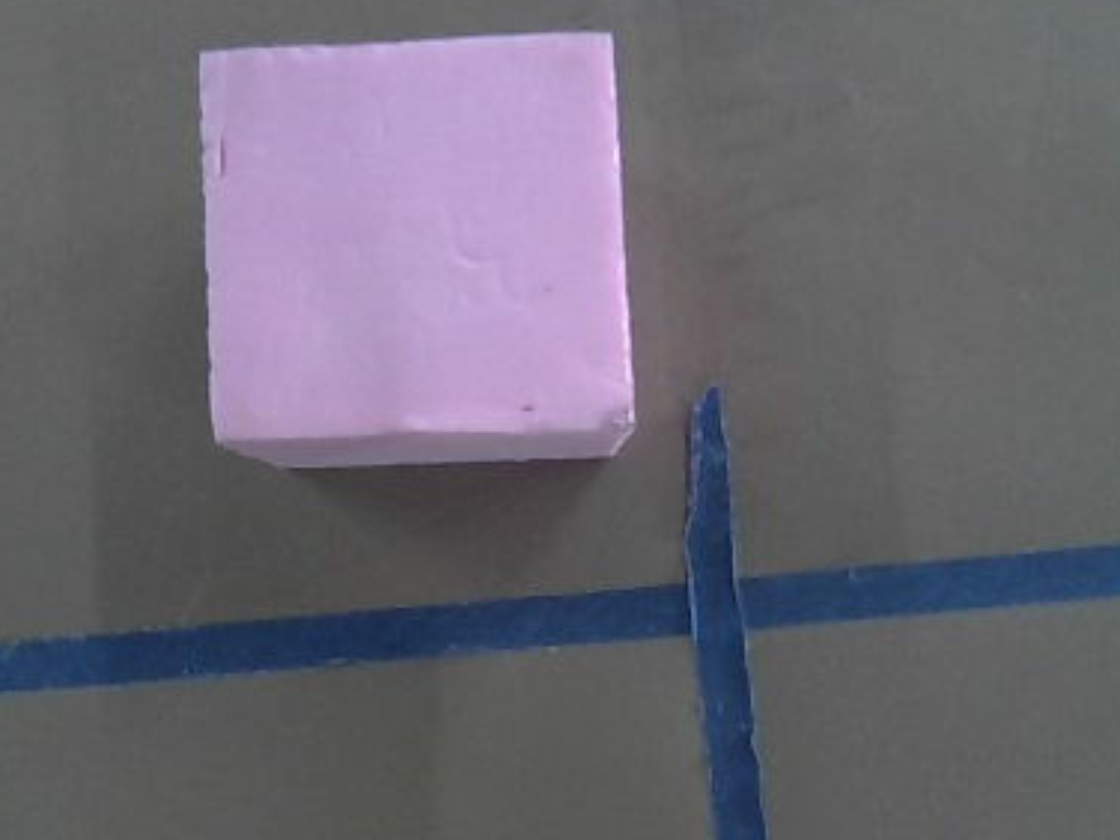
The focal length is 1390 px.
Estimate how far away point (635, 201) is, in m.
0.26
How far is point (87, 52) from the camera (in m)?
0.27
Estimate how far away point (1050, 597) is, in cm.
25.6
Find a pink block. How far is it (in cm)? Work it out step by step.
Position in the image: (415, 198)
Endpoints: (209, 260), (620, 243)
Size in the image = √((620 − 209)² + (260 − 243)²) = 411 px
True size ≈ 6.1 cm
Depth = focal length × true size ÷ size in the image = 1390 × 6.1 ÷ 411 = 20.6 cm
